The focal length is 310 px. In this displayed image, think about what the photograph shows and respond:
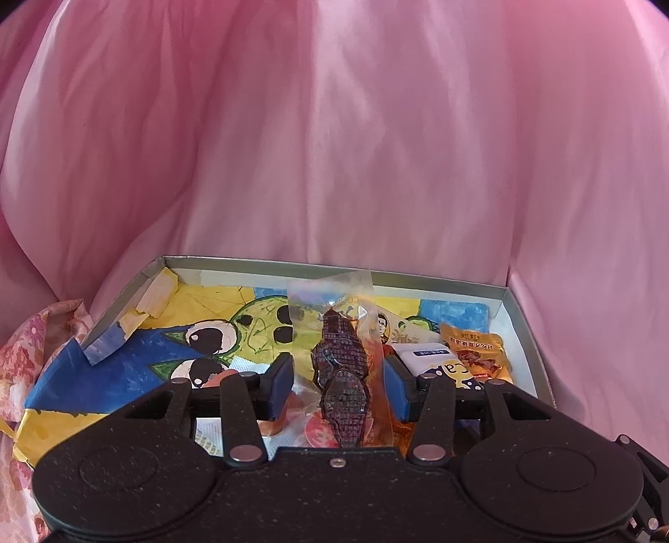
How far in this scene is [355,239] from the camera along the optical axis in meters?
0.257

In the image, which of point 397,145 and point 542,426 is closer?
point 542,426

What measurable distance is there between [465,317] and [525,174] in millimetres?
144

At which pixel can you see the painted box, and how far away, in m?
(518, 317), 0.226 m

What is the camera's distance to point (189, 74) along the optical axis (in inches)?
9.80

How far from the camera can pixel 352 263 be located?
0.272 m

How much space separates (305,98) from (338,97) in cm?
4.5

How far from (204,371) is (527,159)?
0.328 meters

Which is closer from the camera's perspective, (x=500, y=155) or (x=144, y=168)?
(x=500, y=155)

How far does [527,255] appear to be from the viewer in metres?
0.263

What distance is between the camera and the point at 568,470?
43 millimetres

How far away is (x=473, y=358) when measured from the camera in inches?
8.90

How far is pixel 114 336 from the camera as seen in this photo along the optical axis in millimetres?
219

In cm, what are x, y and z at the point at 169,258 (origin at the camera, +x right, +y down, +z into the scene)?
(-17.3, -3.0, 28.8)

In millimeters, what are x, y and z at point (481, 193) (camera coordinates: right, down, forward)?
(107, -71, 208)

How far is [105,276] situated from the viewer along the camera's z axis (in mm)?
277

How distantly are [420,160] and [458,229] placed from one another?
0.063 m

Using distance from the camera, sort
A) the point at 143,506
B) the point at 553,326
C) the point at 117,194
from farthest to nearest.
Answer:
the point at 117,194
the point at 553,326
the point at 143,506
